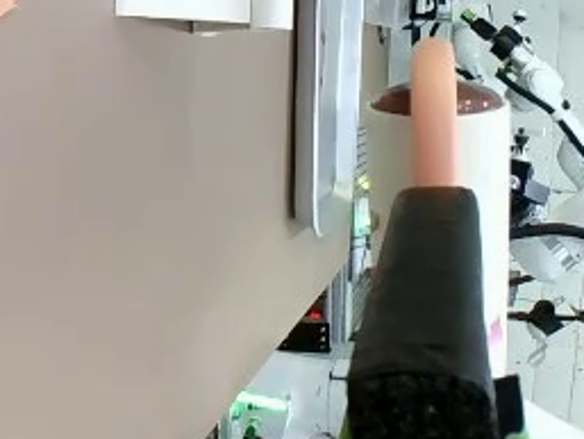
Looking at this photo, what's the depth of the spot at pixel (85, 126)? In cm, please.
44.0 centimetres

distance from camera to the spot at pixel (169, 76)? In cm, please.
54.5 centimetres

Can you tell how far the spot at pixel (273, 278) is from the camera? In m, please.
0.861 metres

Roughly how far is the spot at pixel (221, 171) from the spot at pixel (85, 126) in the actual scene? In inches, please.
9.4 inches

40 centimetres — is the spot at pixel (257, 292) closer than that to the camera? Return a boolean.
false

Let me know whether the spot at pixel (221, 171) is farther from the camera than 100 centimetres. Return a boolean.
false

